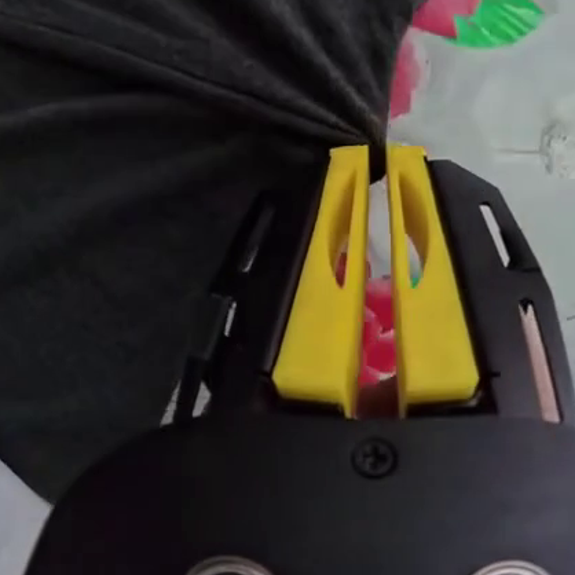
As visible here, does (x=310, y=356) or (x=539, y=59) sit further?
(x=539, y=59)

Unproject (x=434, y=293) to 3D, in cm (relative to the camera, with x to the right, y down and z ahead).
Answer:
(2.9, 0.2, 7.4)

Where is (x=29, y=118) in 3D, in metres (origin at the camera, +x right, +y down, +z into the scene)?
(-0.130, -0.070, 0.156)

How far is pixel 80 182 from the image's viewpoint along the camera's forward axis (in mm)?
171

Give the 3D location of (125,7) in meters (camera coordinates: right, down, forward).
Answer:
(-0.085, -0.125, 0.145)

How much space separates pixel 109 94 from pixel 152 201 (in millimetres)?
55

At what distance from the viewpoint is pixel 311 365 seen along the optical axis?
7.0 cm

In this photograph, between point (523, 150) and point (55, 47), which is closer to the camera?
point (55, 47)

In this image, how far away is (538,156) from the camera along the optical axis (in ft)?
0.622

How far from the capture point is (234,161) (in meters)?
0.175

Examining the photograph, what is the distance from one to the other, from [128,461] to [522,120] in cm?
23.9

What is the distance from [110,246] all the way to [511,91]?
237 mm

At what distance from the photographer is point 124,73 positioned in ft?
0.505

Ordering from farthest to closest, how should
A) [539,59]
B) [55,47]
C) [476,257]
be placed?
[539,59] > [55,47] > [476,257]

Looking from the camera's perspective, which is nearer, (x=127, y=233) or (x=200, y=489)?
(x=200, y=489)

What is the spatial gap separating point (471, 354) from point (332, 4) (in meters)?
0.174

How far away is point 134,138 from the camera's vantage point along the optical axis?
0.168 metres

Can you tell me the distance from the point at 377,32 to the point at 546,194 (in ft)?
0.474

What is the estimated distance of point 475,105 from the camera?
17.9cm

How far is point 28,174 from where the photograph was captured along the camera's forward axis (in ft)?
0.547

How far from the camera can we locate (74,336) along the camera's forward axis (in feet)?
0.632

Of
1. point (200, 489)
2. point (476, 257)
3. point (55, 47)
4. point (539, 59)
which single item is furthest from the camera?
point (539, 59)

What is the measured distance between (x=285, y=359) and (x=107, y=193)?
143 mm
